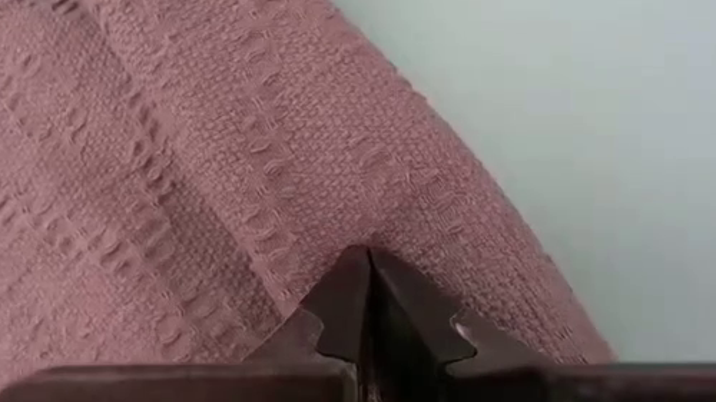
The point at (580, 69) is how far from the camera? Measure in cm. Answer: ~12.0 cm
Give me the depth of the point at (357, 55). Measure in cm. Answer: ~10.6 cm
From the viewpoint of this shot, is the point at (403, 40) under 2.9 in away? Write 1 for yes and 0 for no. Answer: 0
